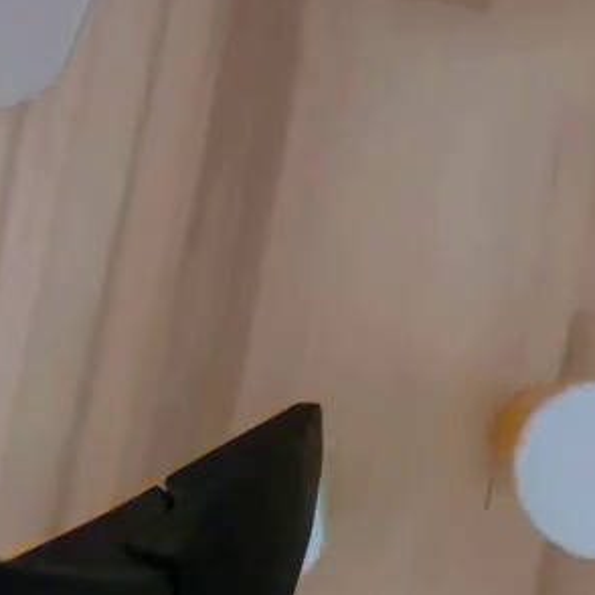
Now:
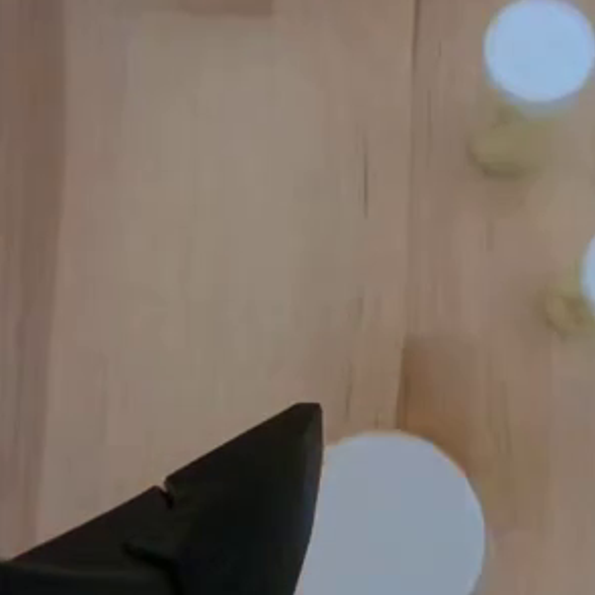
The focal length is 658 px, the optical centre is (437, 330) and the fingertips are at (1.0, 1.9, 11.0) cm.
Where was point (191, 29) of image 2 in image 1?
[413, 17]
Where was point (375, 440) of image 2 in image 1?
[592, 389]
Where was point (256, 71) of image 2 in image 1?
[467, 63]
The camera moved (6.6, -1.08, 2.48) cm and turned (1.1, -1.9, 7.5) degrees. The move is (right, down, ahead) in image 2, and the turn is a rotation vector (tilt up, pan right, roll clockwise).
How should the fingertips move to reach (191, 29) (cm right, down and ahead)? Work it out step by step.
Match in image 1: (413, 17)
Lens distortion: small
Without the rotation = (413, 17) rotated by (-1.1, 1.9, -7.5) degrees = (395, 37)
Disparity in x = 395 - 191 = 204 px
Pixels from centre = 395 - 437 = -42 px
Depth = (focal length × move right - pixels from centre × move ahead) / disparity = (658 × 6.6 - (-42) × 2.48) / 204 = (4342.8 - (-104.16)) / 204 = 4446.96 / 204 = 21.8 cm
Right of the camera ≈ -8.3 cm
Down from the camera ≈ -10.1 cm
Offset = (right, down, depth) - fingertips = (-8.3, -10.1, 21.8) - (1.0, 1.9, 11.0) = (-9.3, -12.0, 10.8) cm
Would the fingertips close on that exact spot? no
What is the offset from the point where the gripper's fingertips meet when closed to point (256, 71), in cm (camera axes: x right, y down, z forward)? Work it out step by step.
Match in image 1: (467, 63)
Lens distortion: small
Without the rotation = (467, 63) rotated by (-1.1, 1.9, -7.5) degrees = (454, 74)
Disparity in x = 454 - 256 = 198 px
Pixels from centre = 454 - 437 = 17 px
Depth = (focal length × move right - pixels from centre × move ahead) / disparity = (658 × 6.6 - 17 × 2.48) / 198 = (4342.8 - 42.16) / 198 = 4300.64 / 198 = 21.7 cm
Right of the camera = (x - centre x) × depth / focal length = (256 - 437) × 21.7 / 658 = -6.0 cm
Down from the camera = (y - centre y) × depth / focal length = (71 - 330) × 21.7 / 658 = -8.5 cm
Offset = (right, down, depth) - fingertips = (-6.0, -8.5, 21.7) - (1.0, 1.9, 11.0) = (-7.0, -10.4, 10.7) cm
Would the fingertips close on that exact spot? no
